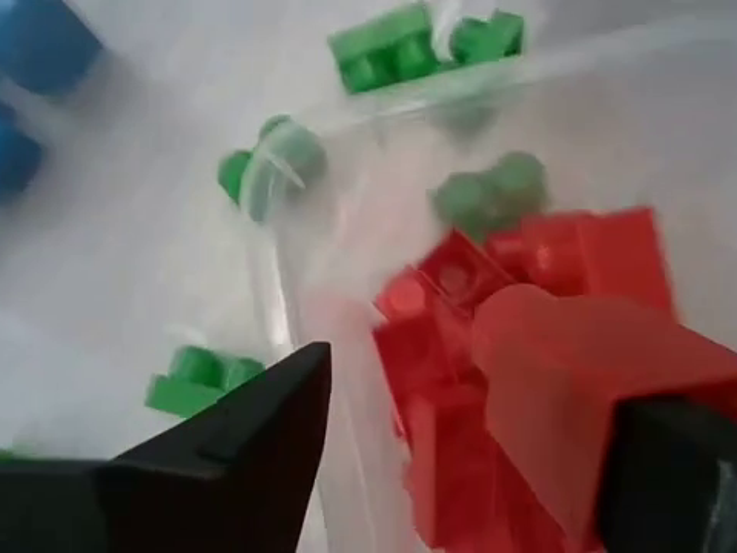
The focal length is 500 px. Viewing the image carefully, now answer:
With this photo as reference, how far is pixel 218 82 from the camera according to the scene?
349mm

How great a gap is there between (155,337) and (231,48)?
206mm

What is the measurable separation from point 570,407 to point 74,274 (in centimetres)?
34.2

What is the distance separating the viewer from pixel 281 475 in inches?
2.97

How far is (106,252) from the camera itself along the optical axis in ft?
1.10

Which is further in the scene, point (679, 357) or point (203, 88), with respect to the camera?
point (203, 88)

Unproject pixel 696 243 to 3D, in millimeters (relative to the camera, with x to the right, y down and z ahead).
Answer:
(195, -20, 289)

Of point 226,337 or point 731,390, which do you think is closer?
point 731,390

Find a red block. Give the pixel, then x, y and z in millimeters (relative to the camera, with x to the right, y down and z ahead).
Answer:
(584,383), at (38, 19, 85)

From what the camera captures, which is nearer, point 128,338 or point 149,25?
point 128,338

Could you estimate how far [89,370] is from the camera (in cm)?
32.2

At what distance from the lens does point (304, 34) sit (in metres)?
0.35

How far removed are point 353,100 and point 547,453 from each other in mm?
287

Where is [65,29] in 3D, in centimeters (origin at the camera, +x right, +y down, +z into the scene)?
(-19.4, -15.7, 32.1)

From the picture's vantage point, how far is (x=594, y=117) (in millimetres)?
310

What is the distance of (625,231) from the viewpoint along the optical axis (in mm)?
234

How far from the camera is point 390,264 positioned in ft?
1.02

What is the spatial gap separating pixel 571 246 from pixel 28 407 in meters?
0.34
